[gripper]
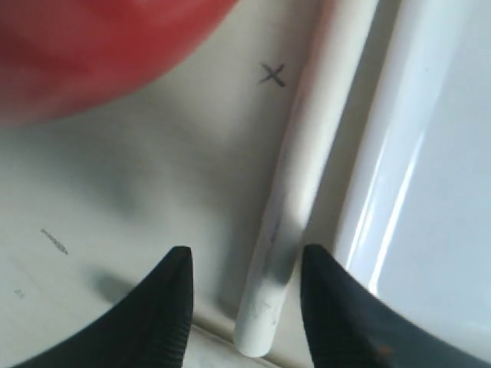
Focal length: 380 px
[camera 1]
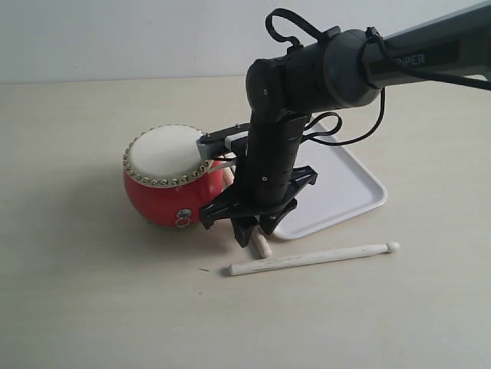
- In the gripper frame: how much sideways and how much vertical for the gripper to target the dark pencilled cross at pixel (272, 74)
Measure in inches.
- Right by 0.3 inches / up by 2.3 inches.
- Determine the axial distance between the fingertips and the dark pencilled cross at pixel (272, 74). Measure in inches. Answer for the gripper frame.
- 0.9 inches.
